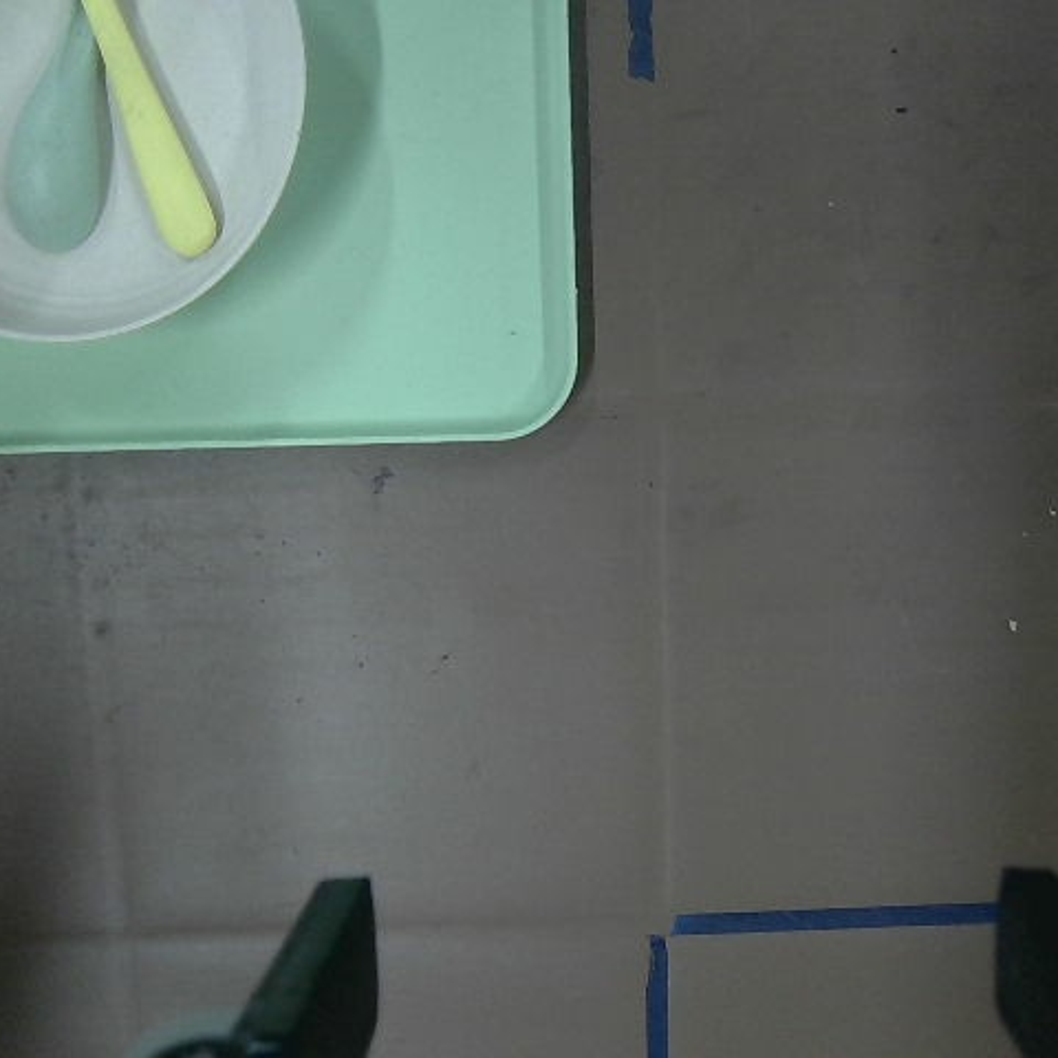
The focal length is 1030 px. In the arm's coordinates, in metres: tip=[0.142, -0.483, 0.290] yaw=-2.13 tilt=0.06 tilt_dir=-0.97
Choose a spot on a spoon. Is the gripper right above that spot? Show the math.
Spoon: pixel (58, 164)
Where the gripper would land: (617, 623)
Offset right in the picture ≈ -0.227 m
Offset up in the picture ≈ 0.199 m
Picture right, in the arm's axes = (cos(yaw), sin(yaw)) = (cos(-2.13), sin(-2.13)) = (-0.531, -0.848)
Picture up, in the arm's axes = (-sin(yaw), cos(yaw)) = (0.848, -0.531)
Move = offset right × picture right + offset up × picture up = -0.227 × (-0.531, -0.848) + 0.199 × (0.848, -0.531) = (0.289, 0.087) m
New position = tip + move = (0.142, -0.483) + (0.289, 0.087) = (0.431, -0.396) m
Distance to move = √(0.289² + 0.087²) = 0.302 m
Lined up (within 0.02 m)? 0.302 ≥ 0.02, so no
